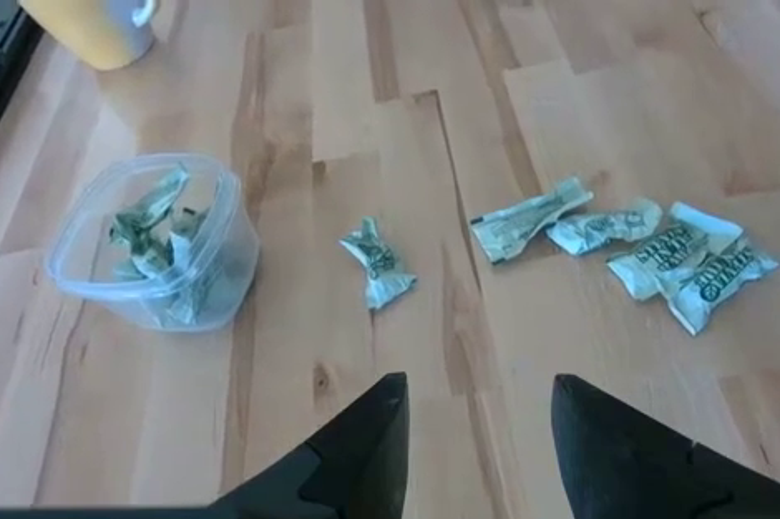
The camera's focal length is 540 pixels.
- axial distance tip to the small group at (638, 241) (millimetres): 158
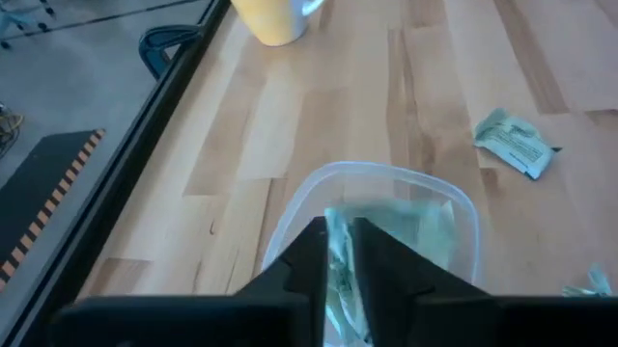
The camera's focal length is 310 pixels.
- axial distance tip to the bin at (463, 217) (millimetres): 69
